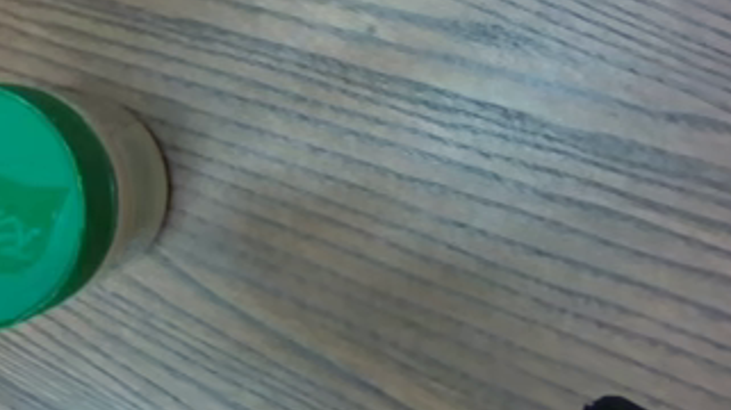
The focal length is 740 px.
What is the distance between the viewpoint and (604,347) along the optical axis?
0.26 meters

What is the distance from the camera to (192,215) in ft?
0.85

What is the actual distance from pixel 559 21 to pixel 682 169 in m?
0.06

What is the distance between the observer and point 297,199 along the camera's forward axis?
259mm

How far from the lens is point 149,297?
26.2 cm

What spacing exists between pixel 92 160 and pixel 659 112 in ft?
0.59

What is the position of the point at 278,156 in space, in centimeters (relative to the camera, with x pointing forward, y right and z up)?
(25.8, -3.1, 1.7)

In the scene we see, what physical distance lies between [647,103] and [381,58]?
0.283ft

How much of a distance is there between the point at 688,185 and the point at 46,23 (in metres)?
0.23

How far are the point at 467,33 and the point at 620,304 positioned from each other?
0.335 feet

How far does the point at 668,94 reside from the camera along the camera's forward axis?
258mm

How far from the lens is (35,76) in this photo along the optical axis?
0.834ft

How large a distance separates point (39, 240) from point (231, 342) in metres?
0.10

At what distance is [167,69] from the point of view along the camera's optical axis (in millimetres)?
255

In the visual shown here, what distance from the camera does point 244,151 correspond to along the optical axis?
257 millimetres

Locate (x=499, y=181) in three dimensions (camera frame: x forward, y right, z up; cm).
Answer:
(25.9, 4.3, 0.8)

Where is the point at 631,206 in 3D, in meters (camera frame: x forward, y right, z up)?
(0.261, 0.084, 0.000)

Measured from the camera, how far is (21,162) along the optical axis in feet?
0.57
